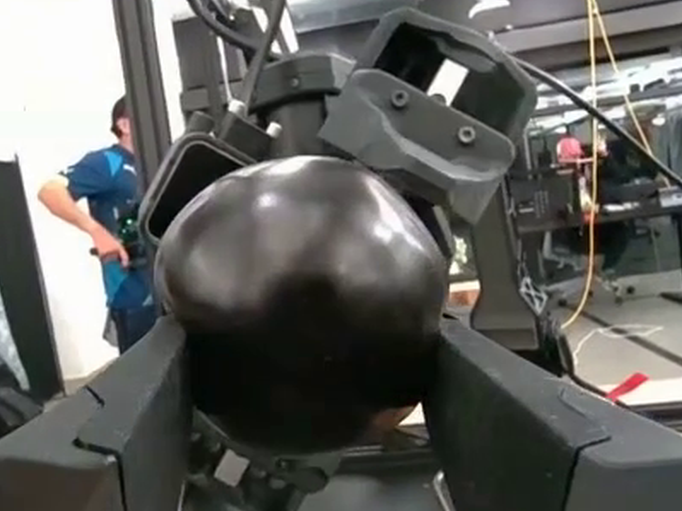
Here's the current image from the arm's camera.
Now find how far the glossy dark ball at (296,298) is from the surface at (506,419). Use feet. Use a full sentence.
A string stretched from the surface at (506,419) to the glossy dark ball at (296,298) would measure 0.1 ft.
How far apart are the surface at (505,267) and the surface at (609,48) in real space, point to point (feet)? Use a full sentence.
The Euclidean distance from the surface at (505,267) to the surface at (609,48) measures 14.6 ft.
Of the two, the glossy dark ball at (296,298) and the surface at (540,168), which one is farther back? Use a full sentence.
Given the glossy dark ball at (296,298) and the surface at (540,168), the farther one from the lens is the surface at (540,168).
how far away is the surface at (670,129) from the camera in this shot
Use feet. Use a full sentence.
Judging by eye, the surface at (670,129) is 14.6 ft from the camera.
